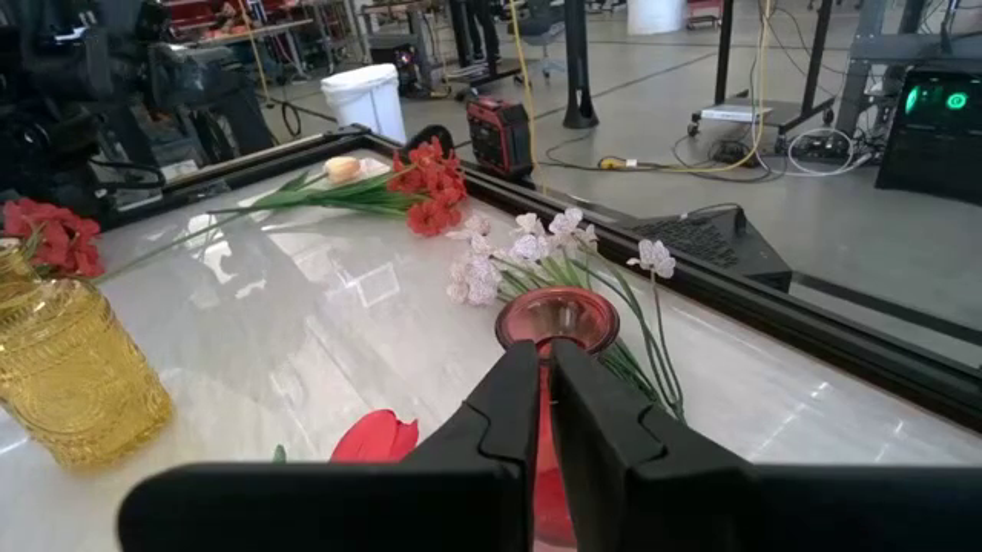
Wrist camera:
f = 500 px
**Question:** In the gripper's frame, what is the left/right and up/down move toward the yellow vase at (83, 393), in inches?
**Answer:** left by 9.1; down by 3.7

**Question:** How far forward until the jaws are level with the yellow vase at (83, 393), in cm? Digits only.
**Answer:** 12.7

